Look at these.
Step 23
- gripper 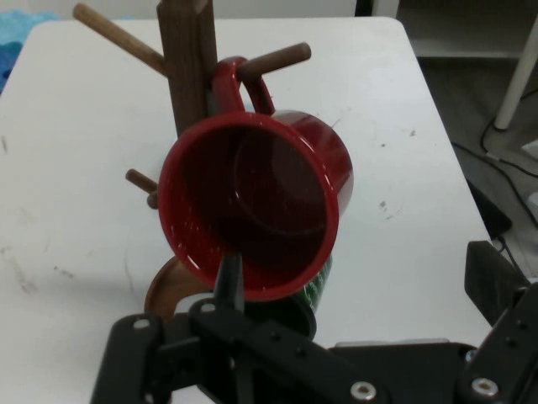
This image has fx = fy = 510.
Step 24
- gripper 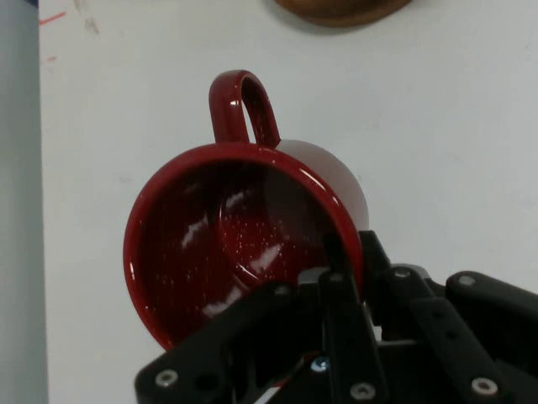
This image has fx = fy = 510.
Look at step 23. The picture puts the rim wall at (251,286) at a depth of twenty-eight centimetres.
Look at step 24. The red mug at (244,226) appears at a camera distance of twenty-five centimetres.
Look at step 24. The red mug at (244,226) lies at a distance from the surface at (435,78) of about seventeen centimetres.
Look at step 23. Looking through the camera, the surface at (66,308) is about forty-eight centimetres away.
